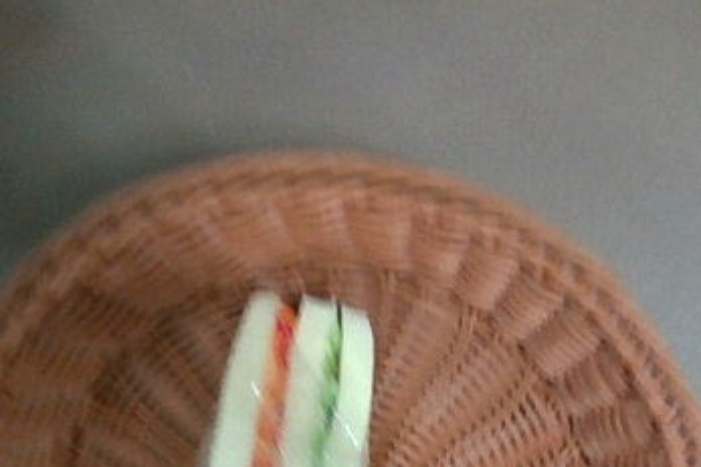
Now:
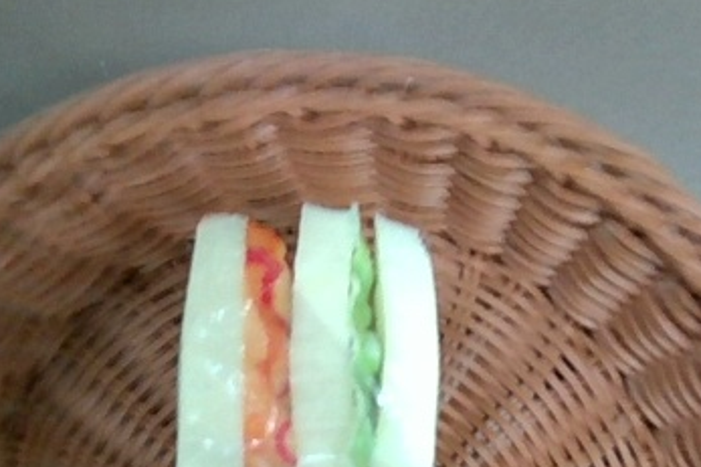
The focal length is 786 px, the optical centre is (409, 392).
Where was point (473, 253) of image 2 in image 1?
[471, 309]
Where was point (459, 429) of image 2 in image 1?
[442, 439]
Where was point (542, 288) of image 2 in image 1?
[520, 342]
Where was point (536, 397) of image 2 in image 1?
[503, 424]
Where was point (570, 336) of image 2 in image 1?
[535, 383]
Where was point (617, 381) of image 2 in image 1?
[565, 421]
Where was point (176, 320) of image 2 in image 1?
[237, 328]
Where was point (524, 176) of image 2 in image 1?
[515, 264]
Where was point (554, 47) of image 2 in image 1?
[553, 164]
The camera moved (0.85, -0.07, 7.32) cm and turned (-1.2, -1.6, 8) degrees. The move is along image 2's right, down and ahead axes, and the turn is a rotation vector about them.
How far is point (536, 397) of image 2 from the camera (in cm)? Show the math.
Match in image 1: (503, 424)
Lens distortion: small
With the camera's turn undone = (503, 424) rotated by (1.2, 1.6, -8) degrees = (528, 393)
Parallax in x = 528 - 536 = -8 px, too small to triangulate
Depth by eye ≈ 24.1 cm
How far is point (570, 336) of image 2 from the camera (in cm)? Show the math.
Match in image 1: (535, 383)
Lens distortion: small
With the camera's turn undone = (535, 383) rotated by (1.2, 1.6, -8) degrees = (554, 347)
Parallax in x = 554 - 570 = -16 px
Pixels from centre = 554 - 409 = 145 px
Depth = (focal length · move right - pixels from centre · move ahead) / parallax = (786 · 0.85 - 145 · 7.32) / (-16) = (668.1 - 1061.4) / (-16) = -393.3 / (-16) = 24.6 cm
